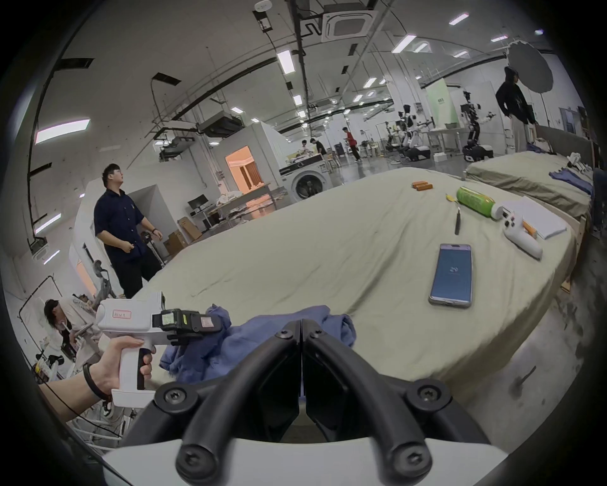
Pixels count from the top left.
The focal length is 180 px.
Where along the depth axis is the surface at (186,245), counting from the camera? (Unit: metres) Round it.
=> 5.1
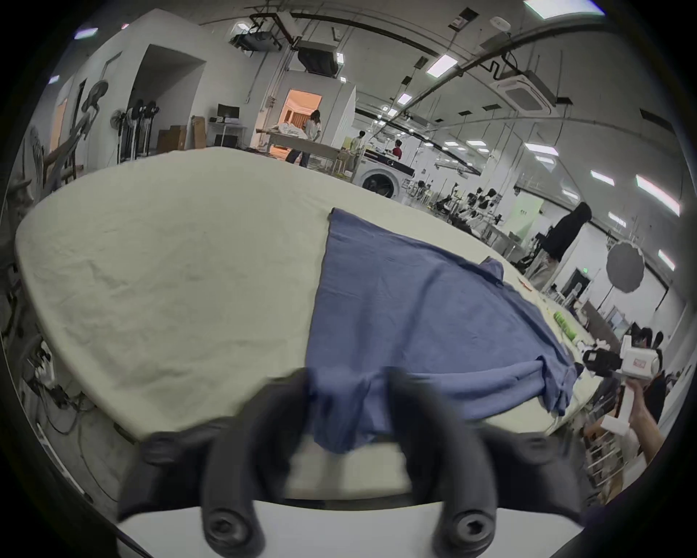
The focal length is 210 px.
Where along the depth axis is the surface at (483,249), counting from the camera? (Unit: metres) Round it.
=> 1.0
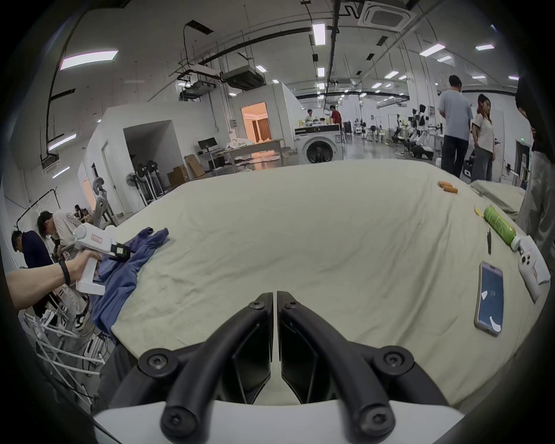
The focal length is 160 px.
Where along the depth axis is the surface at (253,101), counting from the camera? (Unit: metres) Round it.
=> 5.7
